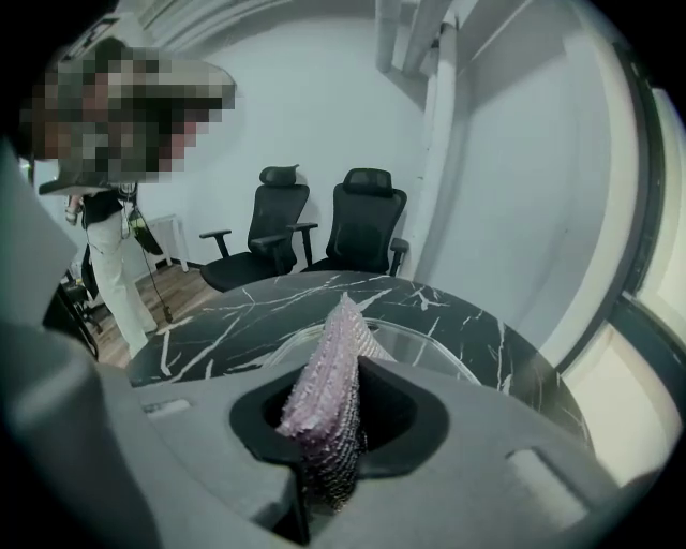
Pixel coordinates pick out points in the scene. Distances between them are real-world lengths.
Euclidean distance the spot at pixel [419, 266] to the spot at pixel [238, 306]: 1014 mm
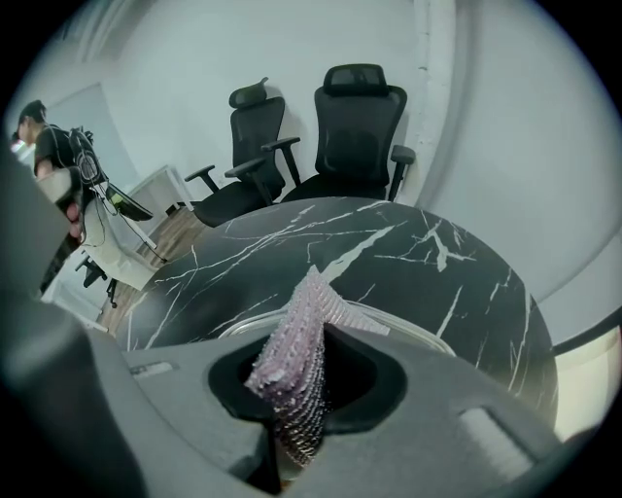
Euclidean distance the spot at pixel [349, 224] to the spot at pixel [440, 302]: 175 mm
